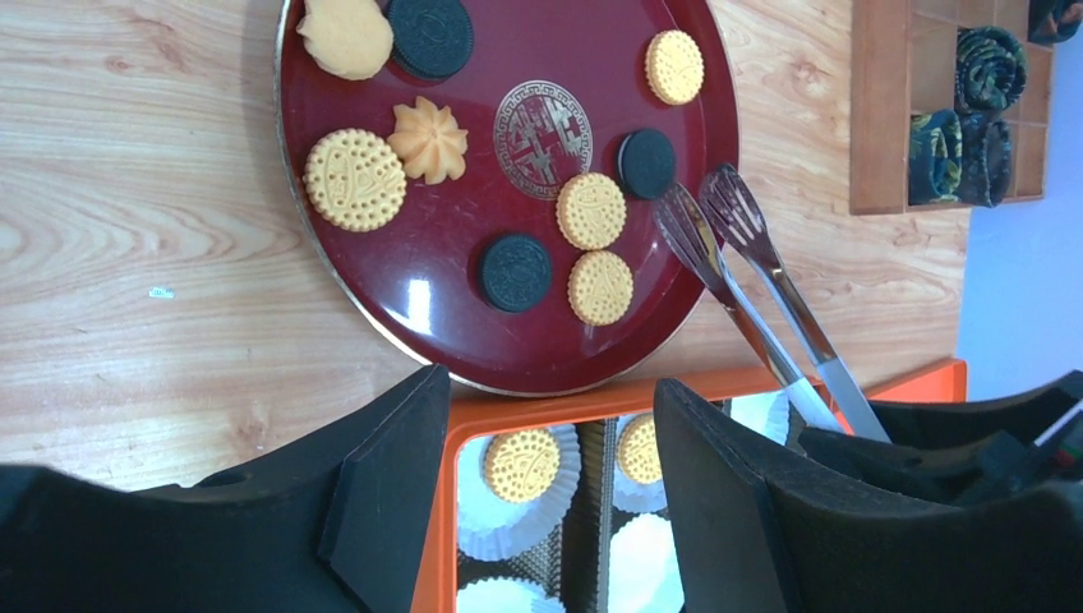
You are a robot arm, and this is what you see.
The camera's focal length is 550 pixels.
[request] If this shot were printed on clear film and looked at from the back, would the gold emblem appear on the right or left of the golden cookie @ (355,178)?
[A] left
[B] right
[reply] A
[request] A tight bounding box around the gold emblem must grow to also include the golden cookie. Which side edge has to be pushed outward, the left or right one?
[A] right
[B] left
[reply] B
